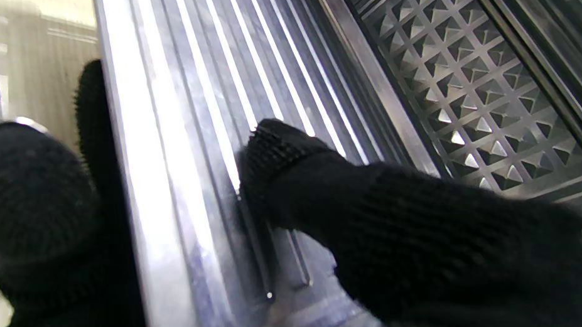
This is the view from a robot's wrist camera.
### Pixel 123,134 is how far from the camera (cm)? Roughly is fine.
about 9 cm

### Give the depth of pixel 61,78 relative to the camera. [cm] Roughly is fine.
about 16 cm

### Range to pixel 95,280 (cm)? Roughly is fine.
about 7 cm

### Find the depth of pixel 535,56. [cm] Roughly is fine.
about 23 cm

